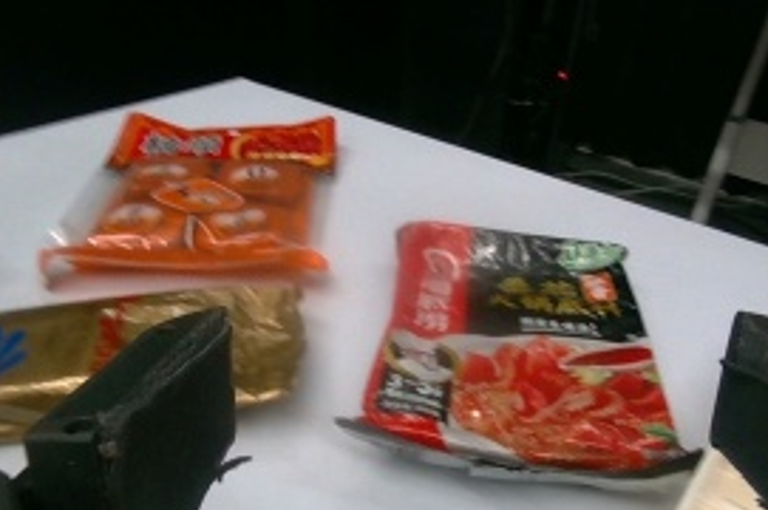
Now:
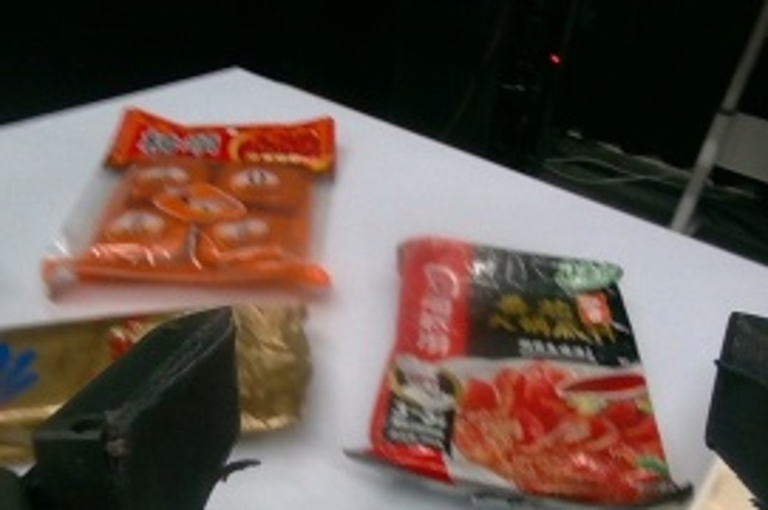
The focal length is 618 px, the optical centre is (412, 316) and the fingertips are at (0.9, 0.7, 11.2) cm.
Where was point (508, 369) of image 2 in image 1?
[509, 345]
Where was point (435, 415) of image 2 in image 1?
[431, 386]
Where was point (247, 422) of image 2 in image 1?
[239, 397]
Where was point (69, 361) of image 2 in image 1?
[58, 339]
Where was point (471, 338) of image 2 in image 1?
[471, 316]
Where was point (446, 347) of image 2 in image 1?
[444, 324]
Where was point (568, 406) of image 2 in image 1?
[571, 378]
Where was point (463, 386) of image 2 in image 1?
[461, 360]
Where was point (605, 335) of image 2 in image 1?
[609, 311]
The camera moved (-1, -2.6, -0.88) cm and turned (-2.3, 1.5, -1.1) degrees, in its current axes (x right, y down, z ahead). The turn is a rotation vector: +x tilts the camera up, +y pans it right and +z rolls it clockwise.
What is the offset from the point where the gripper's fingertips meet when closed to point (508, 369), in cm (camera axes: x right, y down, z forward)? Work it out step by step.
Same point in image 1: (509, 345)
Lens distortion: small
Without the rotation = (509, 345) rotated by (2.3, -1.5, 1.1) degrees = (492, 322)
Parallax in y = 322 − 369 = -47 px
Pixels from centre = 322 − 316 = 6 px
Depth = (focal length × move down − pixels from centre × move ahead) ÷ parallax = (618 × (-2.6) − 6 × (-0.88)) ÷ (-47) = (-1606.8 − (-5.28)) ÷ (-47) = -1601.52 ÷ (-47) = 34.1 cm
Right of the camera = (x − centre x) × depth ÷ focal length = (508 − 412) × 34.1 ÷ 618 = 5.3 cm
Down from the camera = (y − centre y) × depth ÷ focal length = (369 − 316) × 34.1 ÷ 618 = 2.9 cm
From the fingertips = (right, down, depth) − fingertips = (5.3, 2.9, 34.1) − (0.9, 0.7, 11.2) = (4.4, 2.2, 22.9) cm
Between the fingers? no
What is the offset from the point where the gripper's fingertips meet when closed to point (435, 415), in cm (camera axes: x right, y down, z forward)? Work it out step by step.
Same point in image 1: (431, 386)
Lens distortion: small
Without the rotation = (431, 386) rotated by (2.3, -1.5, 1.1) degrees = (414, 361)
Parallax in y = 361 − 415 = -54 px
Pixels from centre = 361 − 316 = 45 px
Depth = (focal length × move down − pixels from centre × move ahead) ÷ parallax = (618 × (-2.6) − 45 × (-0.88)) ÷ (-54) = (-1606.8 − (-39.6)) ÷ (-54) = -1567.2 ÷ (-54) = 29.0 cm
Right of the camera = (x − centre x) × depth ÷ focal length = (435 − 412) × 29.0 ÷ 618 = 1.1 cm
Down from the camera = (y − centre y) × depth ÷ focal length = (415 − 316) × 29.0 ÷ 618 = 4.6 cm
From the fingertips = (right, down, depth) − fingertips = (1.1, 4.6, 29.0) − (0.9, 0.7, 11.2) = (0.2, 3.9, 17.8) cm
Between the fingers? no
